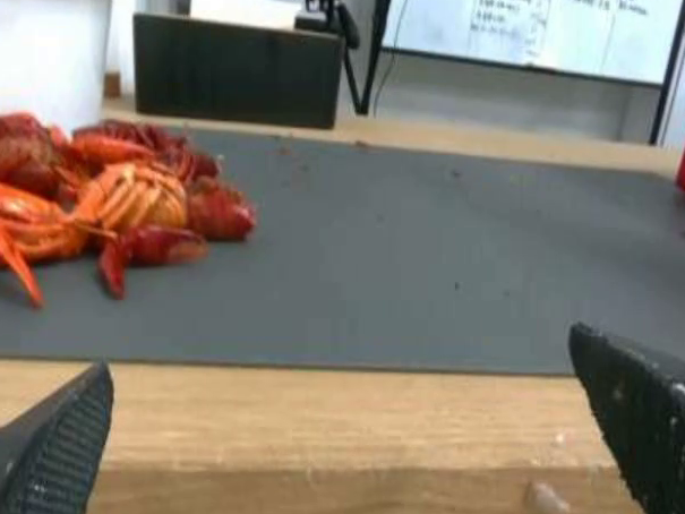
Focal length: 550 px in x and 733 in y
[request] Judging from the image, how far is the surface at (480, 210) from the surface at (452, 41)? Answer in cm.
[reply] 240.1
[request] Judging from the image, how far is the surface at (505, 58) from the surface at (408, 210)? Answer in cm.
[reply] 257.2
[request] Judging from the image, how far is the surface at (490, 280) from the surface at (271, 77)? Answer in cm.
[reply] 39.7
